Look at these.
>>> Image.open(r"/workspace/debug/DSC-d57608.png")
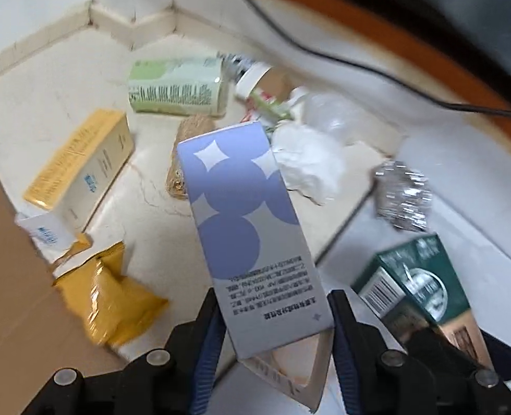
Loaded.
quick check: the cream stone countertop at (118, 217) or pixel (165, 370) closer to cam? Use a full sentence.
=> When the cream stone countertop at (118, 217) and pixel (165, 370) are compared by distance to the camera, the closer is pixel (165, 370).
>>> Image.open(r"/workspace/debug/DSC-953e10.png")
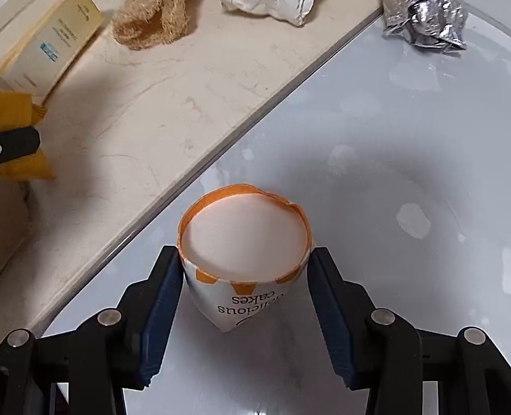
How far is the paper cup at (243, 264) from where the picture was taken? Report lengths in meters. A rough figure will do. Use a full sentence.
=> Relative to the camera, the paper cup at (243, 264) sits at a depth of 0.11 m.
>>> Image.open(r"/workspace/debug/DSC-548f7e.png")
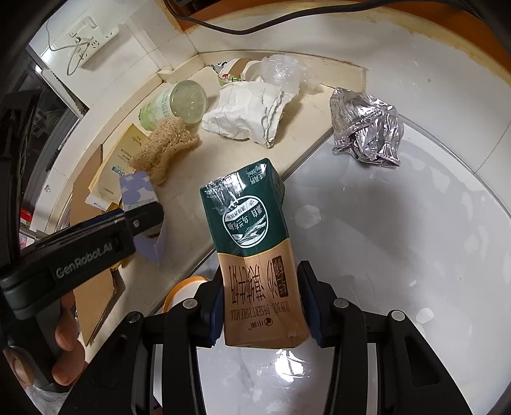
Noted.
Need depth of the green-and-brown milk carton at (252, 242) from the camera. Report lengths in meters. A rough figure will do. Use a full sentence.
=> The range from the camera to the green-and-brown milk carton at (252, 242) is 0.09 m.
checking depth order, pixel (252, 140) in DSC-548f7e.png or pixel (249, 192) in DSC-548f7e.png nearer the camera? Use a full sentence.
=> Weighing pixel (252, 140) in DSC-548f7e.png against pixel (249, 192) in DSC-548f7e.png for camera distance, the nearer is pixel (249, 192) in DSC-548f7e.png.
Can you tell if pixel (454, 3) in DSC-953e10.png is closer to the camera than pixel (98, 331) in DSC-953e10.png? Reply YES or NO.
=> NO.
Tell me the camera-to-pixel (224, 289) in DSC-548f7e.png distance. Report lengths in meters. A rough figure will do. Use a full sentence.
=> The camera is separated from pixel (224, 289) in DSC-548f7e.png by 0.09 m.
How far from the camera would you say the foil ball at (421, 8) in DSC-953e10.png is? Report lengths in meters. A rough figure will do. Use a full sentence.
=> From the lens, the foil ball at (421, 8) in DSC-953e10.png is about 0.16 m away.
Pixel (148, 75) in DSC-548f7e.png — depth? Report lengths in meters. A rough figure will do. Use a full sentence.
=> Pixel (148, 75) in DSC-548f7e.png sits 0.38 m from the camera.
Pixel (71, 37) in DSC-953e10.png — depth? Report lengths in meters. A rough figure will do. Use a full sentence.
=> Pixel (71, 37) in DSC-953e10.png appears at a camera distance of 0.23 m.
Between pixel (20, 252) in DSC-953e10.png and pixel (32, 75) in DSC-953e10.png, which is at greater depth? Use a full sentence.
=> Out of pixel (20, 252) in DSC-953e10.png and pixel (32, 75) in DSC-953e10.png, the one further from the camera is pixel (32, 75) in DSC-953e10.png.
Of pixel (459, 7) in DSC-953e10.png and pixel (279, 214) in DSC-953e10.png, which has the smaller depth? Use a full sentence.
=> Of pixel (459, 7) in DSC-953e10.png and pixel (279, 214) in DSC-953e10.png, the shallower in depth is pixel (279, 214) in DSC-953e10.png.
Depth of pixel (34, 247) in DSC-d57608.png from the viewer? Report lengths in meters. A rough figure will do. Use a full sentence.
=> The camera is separated from pixel (34, 247) in DSC-d57608.png by 0.24 m.
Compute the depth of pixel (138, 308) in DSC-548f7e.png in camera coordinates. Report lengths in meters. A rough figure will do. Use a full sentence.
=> The distance between the lens and pixel (138, 308) in DSC-548f7e.png is 0.14 m.
